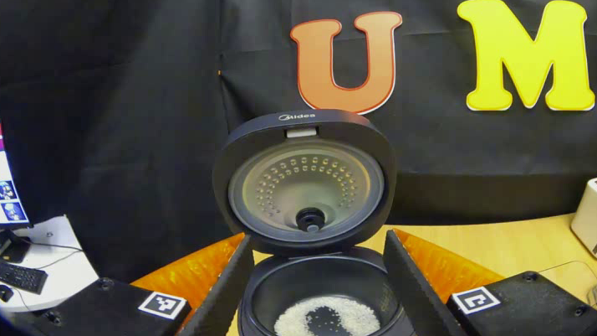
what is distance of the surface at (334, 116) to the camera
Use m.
It's about 0.247 meters away.
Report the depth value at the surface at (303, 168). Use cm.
Its depth is about 29.9 centimeters.
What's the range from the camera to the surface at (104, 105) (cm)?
Estimated at 61.0 centimeters.
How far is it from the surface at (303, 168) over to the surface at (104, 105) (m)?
Estimated: 0.686 meters.
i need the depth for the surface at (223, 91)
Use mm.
Somewhere near 817 millimeters.
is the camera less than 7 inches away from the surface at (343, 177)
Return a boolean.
false
